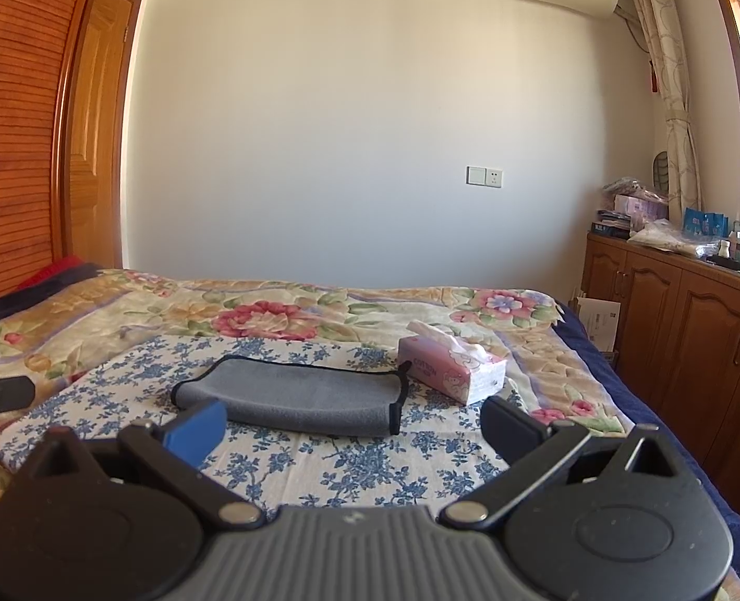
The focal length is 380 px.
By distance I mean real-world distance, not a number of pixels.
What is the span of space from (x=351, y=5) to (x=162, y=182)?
137.7 centimetres

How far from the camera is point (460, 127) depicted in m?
1.684

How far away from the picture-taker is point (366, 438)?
0.438 meters

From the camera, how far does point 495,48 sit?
1.553 metres

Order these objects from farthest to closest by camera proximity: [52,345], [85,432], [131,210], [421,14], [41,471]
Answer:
[131,210] > [421,14] > [52,345] > [85,432] > [41,471]

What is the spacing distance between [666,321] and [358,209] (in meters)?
1.431

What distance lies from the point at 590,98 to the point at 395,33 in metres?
1.051

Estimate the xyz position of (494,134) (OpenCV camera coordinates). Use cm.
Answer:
(60.4, -80.3, 167.8)

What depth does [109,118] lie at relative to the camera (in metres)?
1.576

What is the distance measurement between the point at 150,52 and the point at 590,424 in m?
2.527

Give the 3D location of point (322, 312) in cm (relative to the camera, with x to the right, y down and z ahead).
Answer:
(-12.1, 3.0, 98.3)

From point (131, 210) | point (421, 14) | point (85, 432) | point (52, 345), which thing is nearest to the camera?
point (85, 432)

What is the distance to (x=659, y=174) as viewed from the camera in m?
1.531

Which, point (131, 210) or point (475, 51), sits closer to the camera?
point (475, 51)

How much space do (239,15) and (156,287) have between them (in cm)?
156.9

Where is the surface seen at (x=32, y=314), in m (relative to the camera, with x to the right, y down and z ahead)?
(-0.797, 0.027, 0.652)

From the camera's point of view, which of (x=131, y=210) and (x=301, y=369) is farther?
(x=131, y=210)

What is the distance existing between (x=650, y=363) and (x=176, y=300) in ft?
5.329

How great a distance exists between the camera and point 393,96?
1.661 m

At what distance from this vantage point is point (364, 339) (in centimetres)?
83.2

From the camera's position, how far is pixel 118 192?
1770mm

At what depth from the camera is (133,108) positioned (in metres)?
1.706
